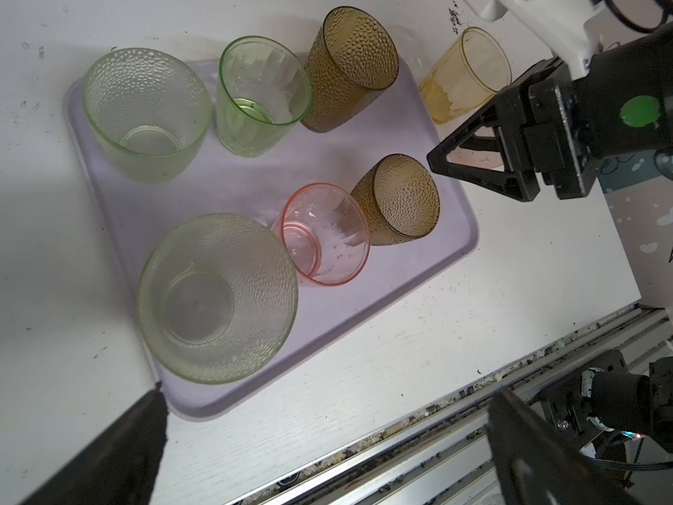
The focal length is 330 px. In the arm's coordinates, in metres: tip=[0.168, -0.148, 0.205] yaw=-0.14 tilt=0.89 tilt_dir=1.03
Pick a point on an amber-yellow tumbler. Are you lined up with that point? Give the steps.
Amber-yellow tumbler: at (464, 74)
Spot straight below the gripper: (249, 378)
Gap right in the picture ~ 0.231 m
Gap up in the picture ~ 0.281 m
Picture right, in the arm's axes = (cos(yaw), sin(yaw)) = (cos(-0.14), sin(-0.14)) = (0.990, -0.140)
Picture up, in the arm's axes = (-sin(yaw), cos(yaw)) = (0.140, 0.990)
Move = gap right * picture right + gap up * picture up = 0.231 * (0.990, -0.140) + 0.281 * (0.140, 0.990) = (0.268, 0.246) m
New position = tip + move = (0.168, -0.148) + (0.268, 0.246) = (0.436, 0.098) m
Length of the move = sqrt(0.268**2 + 0.246**2) = 0.364 m
Lined up (within 0.02 m)? 0.364 >= 0.02, so no
